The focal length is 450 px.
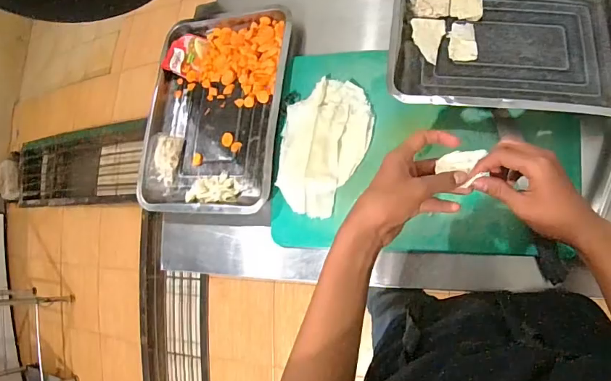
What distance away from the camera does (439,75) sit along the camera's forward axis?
60.1 centimetres

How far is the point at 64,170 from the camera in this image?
200.2 cm

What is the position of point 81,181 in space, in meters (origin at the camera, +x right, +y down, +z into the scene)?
(-1.072, -0.080, 1.925)

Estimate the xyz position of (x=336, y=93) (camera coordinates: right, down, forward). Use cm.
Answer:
(4.2, -14.5, 65.7)

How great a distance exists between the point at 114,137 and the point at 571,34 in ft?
6.21

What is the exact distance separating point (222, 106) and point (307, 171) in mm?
207

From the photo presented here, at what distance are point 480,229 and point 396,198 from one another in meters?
0.19

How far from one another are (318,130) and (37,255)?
79.47 inches

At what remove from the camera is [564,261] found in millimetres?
494

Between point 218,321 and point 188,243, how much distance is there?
0.95 meters

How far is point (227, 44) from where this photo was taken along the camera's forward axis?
74.7cm

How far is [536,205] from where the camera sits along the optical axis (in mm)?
406

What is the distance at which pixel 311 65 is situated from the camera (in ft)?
2.22

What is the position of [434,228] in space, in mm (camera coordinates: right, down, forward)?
(173, 50, 580)

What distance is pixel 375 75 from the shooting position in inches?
25.26

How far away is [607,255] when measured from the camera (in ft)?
1.20

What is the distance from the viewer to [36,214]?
2.03 m
